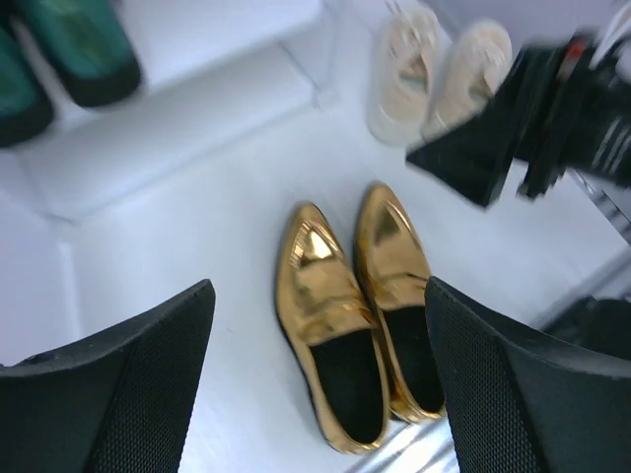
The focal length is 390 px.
(1) How much is the width of the gold loafer near (325, 317)?
Solution: 9.7 cm
(2) Could you estimate how far the gold loafer near (325, 317) is from the camera?
Solution: 41.3 cm
(3) Compute the real length of the gold loafer near (325, 317).
Solution: 26.2 cm
